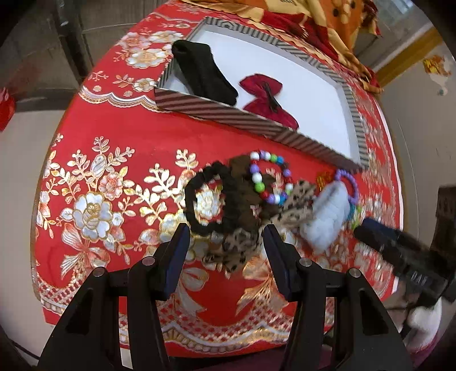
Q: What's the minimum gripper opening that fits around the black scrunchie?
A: 5.0 cm
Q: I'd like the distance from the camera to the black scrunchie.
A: 15.3 cm
